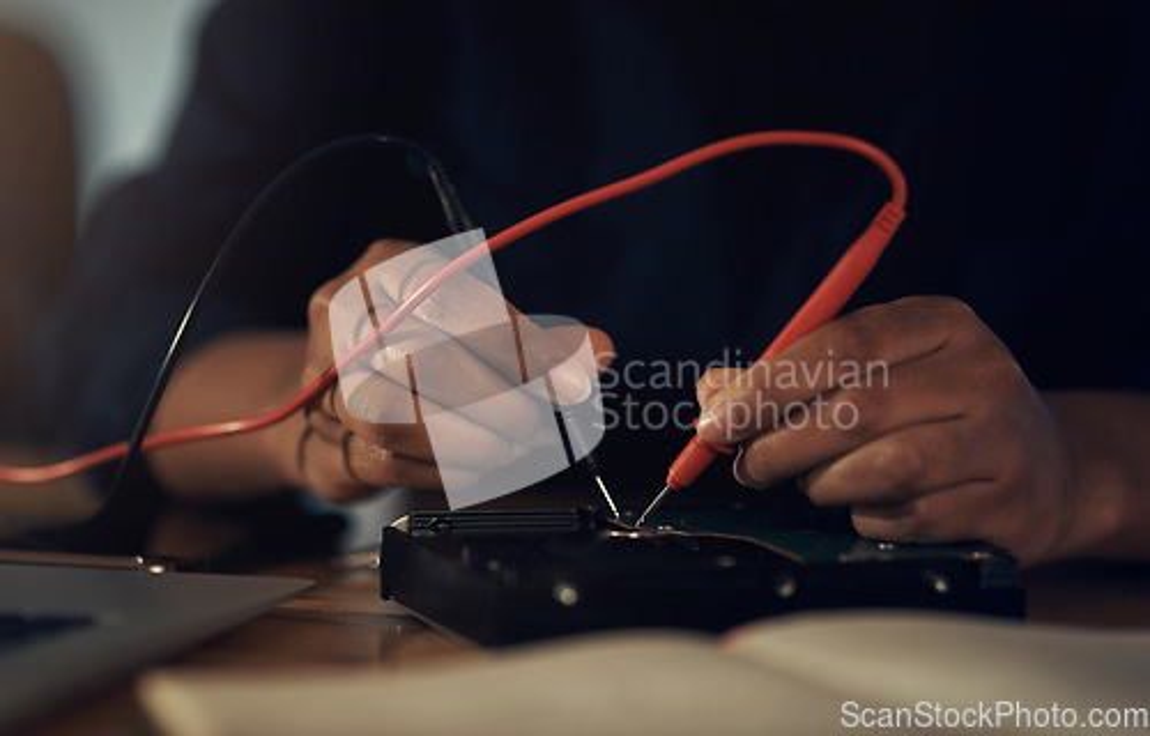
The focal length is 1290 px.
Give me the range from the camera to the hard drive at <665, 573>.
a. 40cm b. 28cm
b. 28cm
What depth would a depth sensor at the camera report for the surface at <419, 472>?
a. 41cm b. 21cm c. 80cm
a. 41cm
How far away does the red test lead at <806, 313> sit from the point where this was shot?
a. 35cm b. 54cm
a. 35cm
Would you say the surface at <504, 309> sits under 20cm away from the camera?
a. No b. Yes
a. No
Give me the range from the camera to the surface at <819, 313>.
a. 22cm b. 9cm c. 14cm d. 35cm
d. 35cm
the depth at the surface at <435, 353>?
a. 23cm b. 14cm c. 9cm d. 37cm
d. 37cm
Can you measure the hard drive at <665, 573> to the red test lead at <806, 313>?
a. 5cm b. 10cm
b. 10cm
